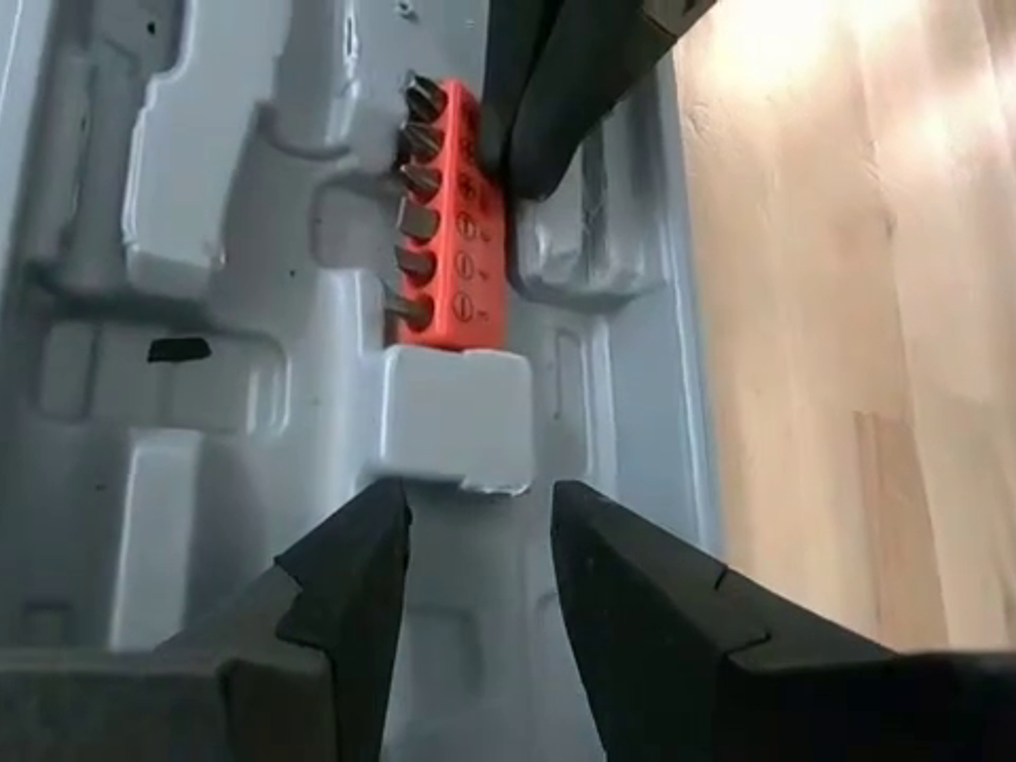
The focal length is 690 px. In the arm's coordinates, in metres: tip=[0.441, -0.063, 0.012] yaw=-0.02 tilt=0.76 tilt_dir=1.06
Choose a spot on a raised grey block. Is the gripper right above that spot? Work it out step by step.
Raised grey block: pixel (456, 413)
Spot straight below the gripper: (443, 514)
Gap right in the image: about -0.003 m
Gap up in the image: about 0.015 m
Image right, in the arm's axes = (cos(yaw), sin(yaw)) = (cos(-0.02), sin(-0.02)) = (1.000, -0.020)
Image up, in the arm's axes = (-sin(yaw), cos(yaw)) = (0.020, 1.000)
Move = gap right * image right + gap up * image up = -0.003 * (1.000, -0.020) + 0.015 * (0.020, 1.000) = (-0.003, 0.015) m
Goal = tip + move = (0.441, -0.063) + (-0.003, 0.015) = (0.438, -0.048) m
Distance to move = sqrt((-0.003)^2 + 0.015^2) = 0.015 m
Lined up (within 0.02 m)? 0.015 < 0.02, so yes
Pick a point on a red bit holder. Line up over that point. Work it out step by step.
Red bit holder: pixel (458, 233)
Spot straight below the gripper: (443, 514)
Gap right in the image: about -0.002 m
Gap up in the image: about 0.049 m
Image right, in the arm's axes = (cos(yaw), sin(yaw)) = (cos(-0.02), sin(-0.02)) = (1.000, -0.020)
Image up, in the arm's axes = (-sin(yaw), cos(yaw)) = (0.020, 1.000)
Move = gap right * image right + gap up * image up = -0.002 * (1.000, -0.020) + 0.049 * (0.020, 1.000) = (-0.001, 0.049) m
Goal = tip + move = (0.441, -0.063) + (-0.001, 0.049) = (0.440, -0.014) m
Distance to move = sqrt((-0.001)^2 + 0.049^2) = 0.049 m
Lined up to begin with (within 0.02 m)? 0.049 >= 0.02, so no
